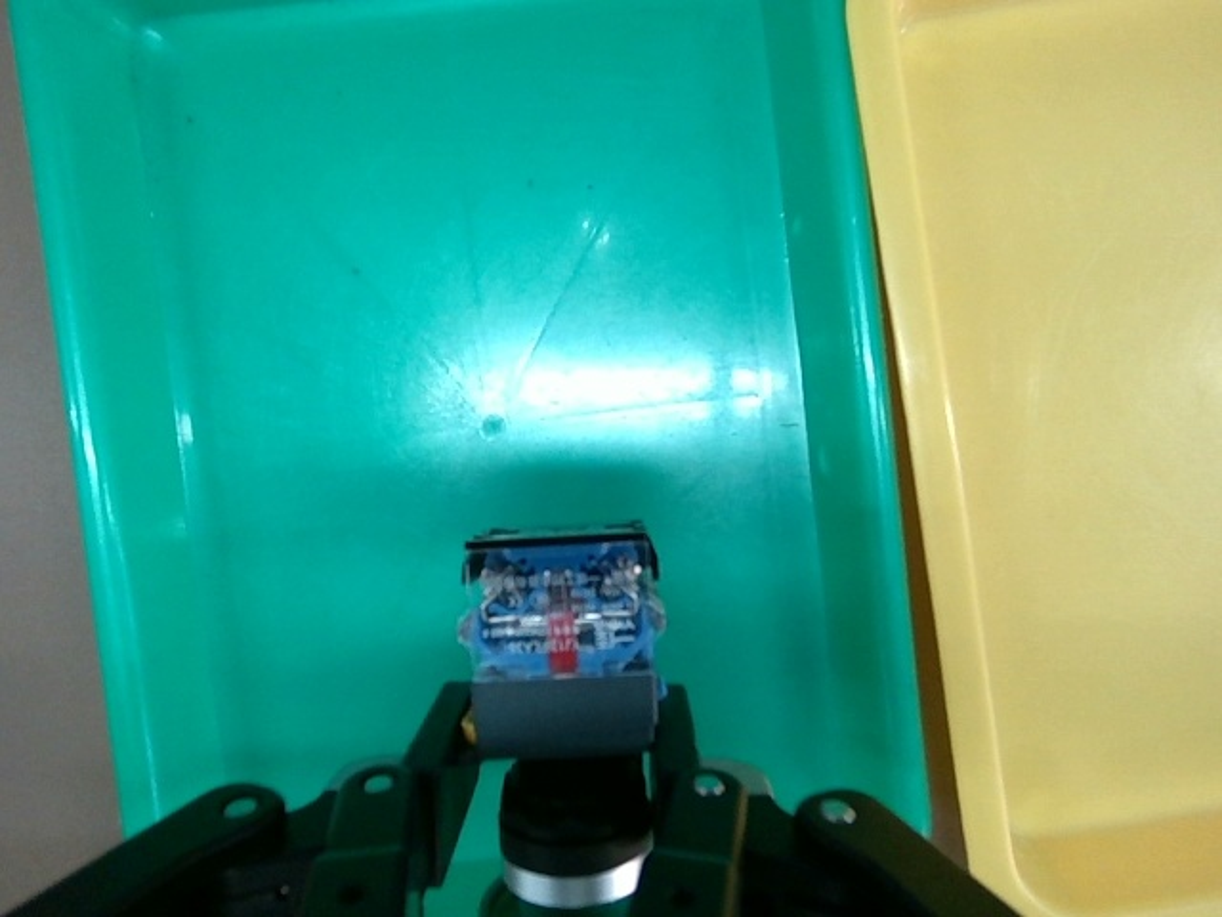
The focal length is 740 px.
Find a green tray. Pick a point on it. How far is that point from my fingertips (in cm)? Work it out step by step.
Where the fingertips would meet: at (567, 730), depth ≈ 16.4 cm
Green tray: at (417, 276), depth ≈ 24.6 cm
Forward = object depth - fingertip depth = 24.6 - 16.4 = 8.2 cm
Right of the fingertips ≈ -5.5 cm
Down from the fingertips ≈ -12.2 cm
Distance = sqrt(forward^2 + right^2 + down^2) = sqrt(8.2^2 + (-5.5)^2 + (-12.2)^2) = 15.7 cm
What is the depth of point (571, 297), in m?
0.247
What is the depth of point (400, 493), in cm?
24.9
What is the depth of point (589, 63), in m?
0.245
